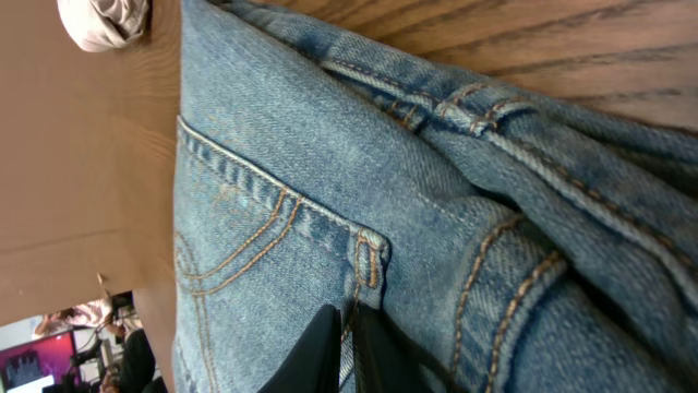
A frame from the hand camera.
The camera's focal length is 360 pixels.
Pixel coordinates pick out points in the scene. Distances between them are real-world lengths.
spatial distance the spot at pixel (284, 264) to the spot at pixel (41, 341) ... 298.9 cm.
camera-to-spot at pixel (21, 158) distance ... 64.8 cm.
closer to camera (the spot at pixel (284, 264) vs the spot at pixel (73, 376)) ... The spot at pixel (284, 264).
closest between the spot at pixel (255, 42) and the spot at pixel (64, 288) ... The spot at pixel (255, 42).
